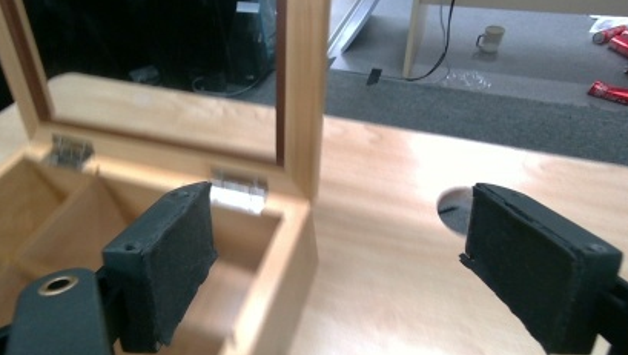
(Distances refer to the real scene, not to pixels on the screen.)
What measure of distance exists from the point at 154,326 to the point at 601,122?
5.670 ft

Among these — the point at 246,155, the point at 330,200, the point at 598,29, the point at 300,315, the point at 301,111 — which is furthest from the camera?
the point at 598,29

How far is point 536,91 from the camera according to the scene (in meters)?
1.48

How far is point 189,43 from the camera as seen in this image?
123.9 centimetres

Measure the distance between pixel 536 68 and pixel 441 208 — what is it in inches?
67.79

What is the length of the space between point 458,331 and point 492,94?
5.053 ft

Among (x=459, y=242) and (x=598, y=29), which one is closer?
(x=459, y=242)

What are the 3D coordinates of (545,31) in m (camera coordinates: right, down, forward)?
(1.265, -0.796, 1.820)

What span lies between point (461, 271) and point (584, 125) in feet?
4.82

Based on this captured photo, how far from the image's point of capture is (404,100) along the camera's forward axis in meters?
1.51

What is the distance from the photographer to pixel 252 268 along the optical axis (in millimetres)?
243

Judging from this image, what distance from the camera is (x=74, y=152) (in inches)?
9.48

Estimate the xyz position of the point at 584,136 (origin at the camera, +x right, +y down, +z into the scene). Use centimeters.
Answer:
(103.4, -15.8, 127.3)

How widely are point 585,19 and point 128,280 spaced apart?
8.365 ft

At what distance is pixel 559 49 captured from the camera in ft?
5.54

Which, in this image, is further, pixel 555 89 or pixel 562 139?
pixel 555 89

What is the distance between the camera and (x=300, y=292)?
210 mm

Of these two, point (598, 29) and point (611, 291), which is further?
point (598, 29)

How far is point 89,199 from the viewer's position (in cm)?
22.5

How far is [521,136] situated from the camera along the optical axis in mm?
1300

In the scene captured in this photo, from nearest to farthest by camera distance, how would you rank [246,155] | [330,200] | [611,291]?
[611,291] → [246,155] → [330,200]

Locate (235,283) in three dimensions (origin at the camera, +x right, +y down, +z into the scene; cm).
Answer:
(-5.7, 7.7, 24.0)

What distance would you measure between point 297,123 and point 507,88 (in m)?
1.64
